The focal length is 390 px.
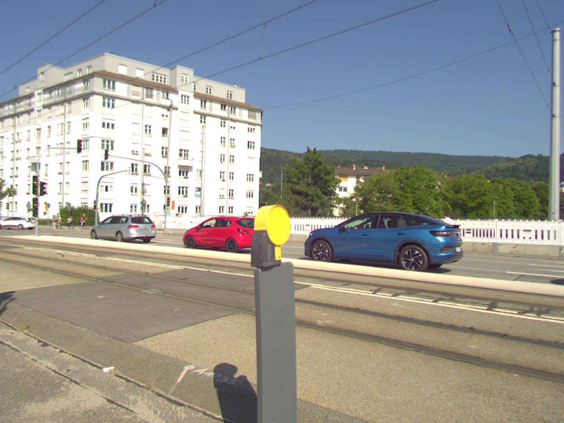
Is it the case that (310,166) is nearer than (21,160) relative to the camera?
Yes

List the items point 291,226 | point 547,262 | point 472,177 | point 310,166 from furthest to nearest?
point 472,177, point 310,166, point 291,226, point 547,262

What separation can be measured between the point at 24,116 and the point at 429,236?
69161mm

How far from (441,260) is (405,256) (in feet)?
2.95

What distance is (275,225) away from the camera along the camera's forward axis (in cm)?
2490

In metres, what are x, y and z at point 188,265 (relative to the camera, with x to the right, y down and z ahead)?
(-2.49, 1.38, 10.25)

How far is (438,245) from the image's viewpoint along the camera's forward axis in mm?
10273

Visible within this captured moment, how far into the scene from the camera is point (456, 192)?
250 feet

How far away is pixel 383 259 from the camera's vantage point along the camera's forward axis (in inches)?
435

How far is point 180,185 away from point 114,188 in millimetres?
10156

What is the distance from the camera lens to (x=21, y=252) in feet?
43.1

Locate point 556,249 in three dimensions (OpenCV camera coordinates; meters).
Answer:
(10.56, 1.43, 16.02)

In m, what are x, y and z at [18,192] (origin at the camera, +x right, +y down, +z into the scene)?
(-43.25, -2.97, 60.67)

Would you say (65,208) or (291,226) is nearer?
(291,226)

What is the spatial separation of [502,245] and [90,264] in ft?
52.2

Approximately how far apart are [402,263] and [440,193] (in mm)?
65808

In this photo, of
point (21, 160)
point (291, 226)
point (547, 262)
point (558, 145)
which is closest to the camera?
point (547, 262)

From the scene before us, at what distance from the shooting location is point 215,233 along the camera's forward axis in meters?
15.6

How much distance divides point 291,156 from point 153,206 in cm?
2123

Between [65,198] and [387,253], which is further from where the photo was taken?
[65,198]

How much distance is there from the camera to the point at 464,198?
6922 cm

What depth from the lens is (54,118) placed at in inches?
2166

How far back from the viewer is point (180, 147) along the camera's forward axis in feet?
192
